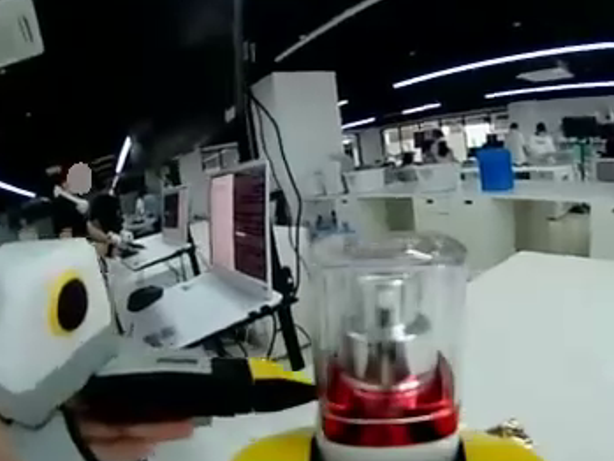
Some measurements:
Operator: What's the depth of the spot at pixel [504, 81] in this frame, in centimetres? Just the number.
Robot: 478.7
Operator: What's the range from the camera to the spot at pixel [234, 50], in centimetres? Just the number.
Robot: 43.8
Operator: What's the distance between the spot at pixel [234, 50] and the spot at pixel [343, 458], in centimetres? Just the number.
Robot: 47.4
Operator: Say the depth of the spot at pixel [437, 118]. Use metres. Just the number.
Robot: 5.273
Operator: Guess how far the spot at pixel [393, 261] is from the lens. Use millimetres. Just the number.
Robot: 81
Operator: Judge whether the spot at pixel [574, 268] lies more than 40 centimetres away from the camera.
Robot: Yes
